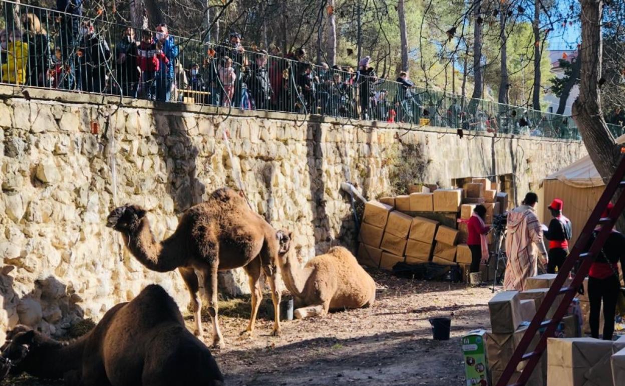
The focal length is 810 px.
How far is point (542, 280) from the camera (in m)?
8.727
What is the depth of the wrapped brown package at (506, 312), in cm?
675.8
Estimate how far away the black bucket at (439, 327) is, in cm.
1054.7
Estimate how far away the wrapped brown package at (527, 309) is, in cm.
732.0
